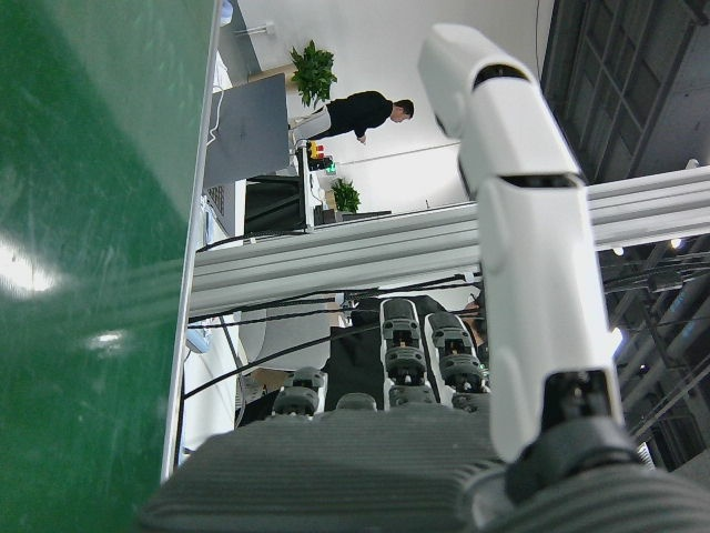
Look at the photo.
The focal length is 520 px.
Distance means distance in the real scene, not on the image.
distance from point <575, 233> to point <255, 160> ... 1.164 metres.
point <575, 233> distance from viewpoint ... 0.078 metres.
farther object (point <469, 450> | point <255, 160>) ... Point <255, 160>.
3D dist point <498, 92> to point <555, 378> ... 0.052 metres.
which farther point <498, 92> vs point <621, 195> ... Point <621, 195>.
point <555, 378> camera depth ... 0.072 metres.
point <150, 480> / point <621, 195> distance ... 0.466 metres.
